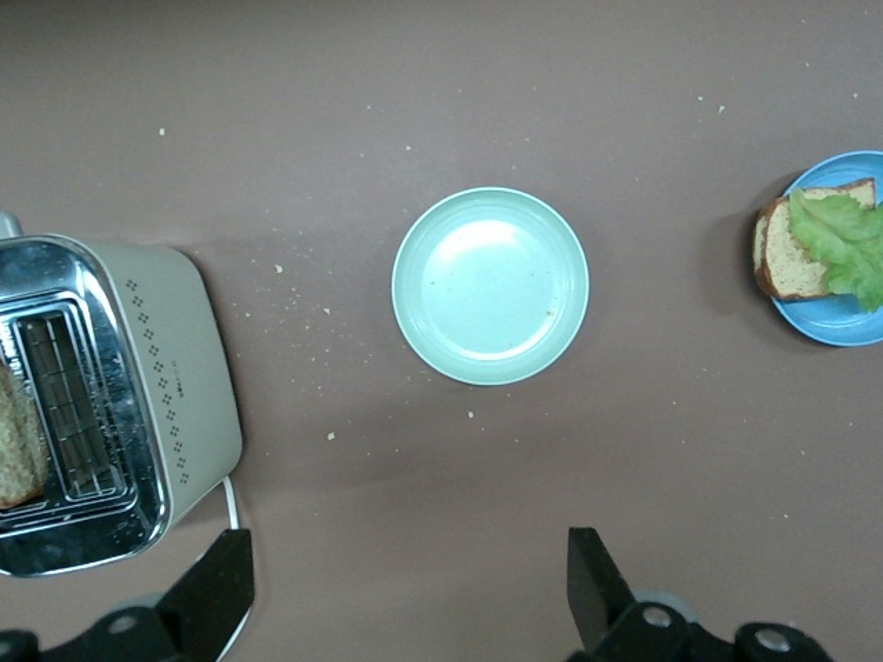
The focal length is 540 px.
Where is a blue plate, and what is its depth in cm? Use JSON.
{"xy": [491, 269], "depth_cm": 55.8}
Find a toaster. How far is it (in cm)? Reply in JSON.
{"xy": [112, 338], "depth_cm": 38.1}
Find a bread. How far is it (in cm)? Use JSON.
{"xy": [789, 275], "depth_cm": 52.8}
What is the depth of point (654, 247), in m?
0.566
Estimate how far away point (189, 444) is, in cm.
44.4
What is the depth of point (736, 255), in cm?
56.9
